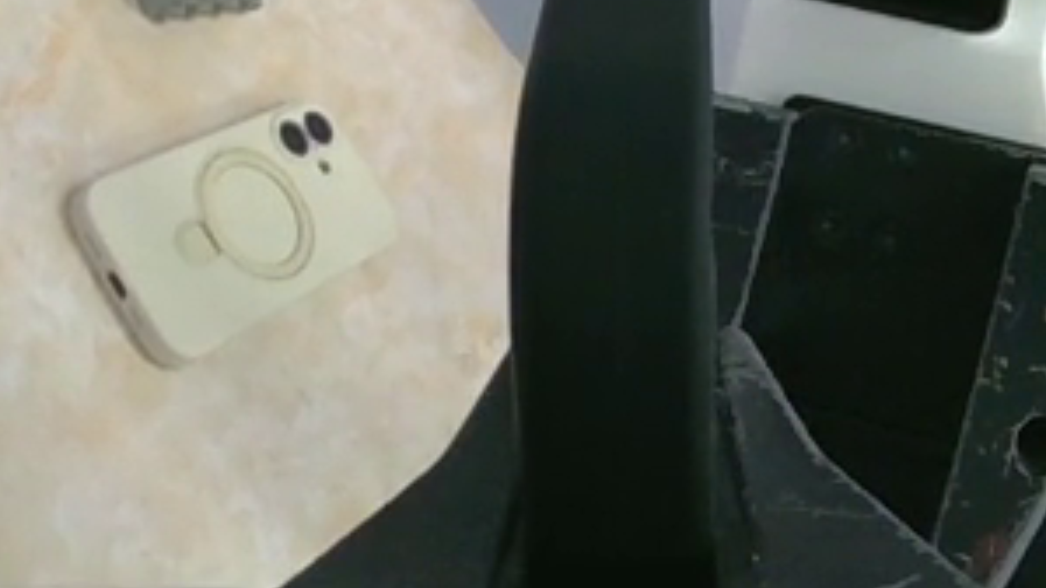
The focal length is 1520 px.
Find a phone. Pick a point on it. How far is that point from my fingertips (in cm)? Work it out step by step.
Where the fingertips would meet: at (637, 365), depth ≈ 14.9 cm
Phone: at (246, 218), depth ≈ 60.0 cm
Forward = object depth − fingertip depth = 60.0 − 14.9 = 45.1 cm
Right of the fingertips ≈ -15.5 cm
Down from the fingertips ≈ 0.1 cm
Distance = √(forward² + right² + down²) = √(45.1² + (-15.5)² + 0.1²) = 47.7 cm
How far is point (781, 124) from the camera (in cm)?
25.3
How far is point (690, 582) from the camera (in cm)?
9.7
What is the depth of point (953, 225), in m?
0.25
